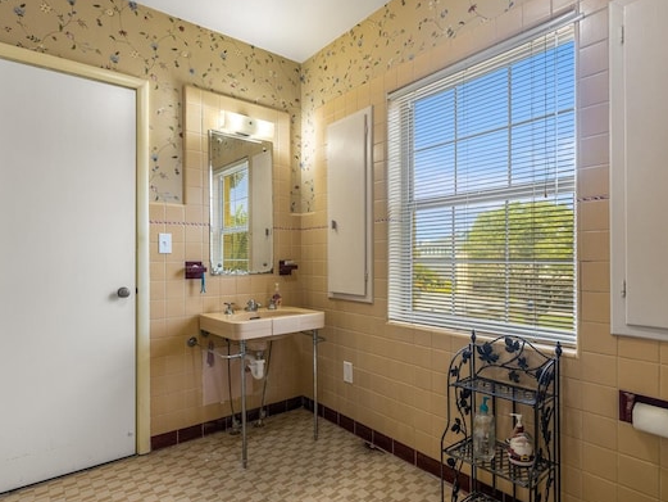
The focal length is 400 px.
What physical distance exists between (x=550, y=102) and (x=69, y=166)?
7.70ft

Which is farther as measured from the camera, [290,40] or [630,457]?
[290,40]

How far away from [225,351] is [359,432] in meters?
1.02

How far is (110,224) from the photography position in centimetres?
221

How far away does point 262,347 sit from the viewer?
2.57 m

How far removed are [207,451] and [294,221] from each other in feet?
5.43

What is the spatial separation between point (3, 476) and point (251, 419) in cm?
139

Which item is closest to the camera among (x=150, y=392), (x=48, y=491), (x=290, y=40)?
(x=48, y=491)

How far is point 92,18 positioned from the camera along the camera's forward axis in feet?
7.15

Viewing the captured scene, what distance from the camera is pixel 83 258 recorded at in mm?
2126

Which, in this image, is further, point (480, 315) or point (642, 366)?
point (480, 315)

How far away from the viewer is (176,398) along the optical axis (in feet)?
8.01

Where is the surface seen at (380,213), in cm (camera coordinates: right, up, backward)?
(27, 22, -244)

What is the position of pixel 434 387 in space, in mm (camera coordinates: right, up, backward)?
(518, -712, -2124)

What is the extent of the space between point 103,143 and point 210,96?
0.76 metres

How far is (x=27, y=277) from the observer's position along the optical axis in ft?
6.44

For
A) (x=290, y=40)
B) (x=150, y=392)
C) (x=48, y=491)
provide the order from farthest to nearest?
(x=290, y=40) → (x=150, y=392) → (x=48, y=491)

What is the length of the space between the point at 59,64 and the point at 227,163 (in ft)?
3.40

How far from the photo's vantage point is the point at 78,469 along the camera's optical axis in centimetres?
209

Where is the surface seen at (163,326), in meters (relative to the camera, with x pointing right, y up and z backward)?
(-1.04, -0.46, -2.40)

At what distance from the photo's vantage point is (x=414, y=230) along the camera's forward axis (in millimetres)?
2312

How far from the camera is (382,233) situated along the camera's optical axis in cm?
243

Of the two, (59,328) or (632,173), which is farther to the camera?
(59,328)
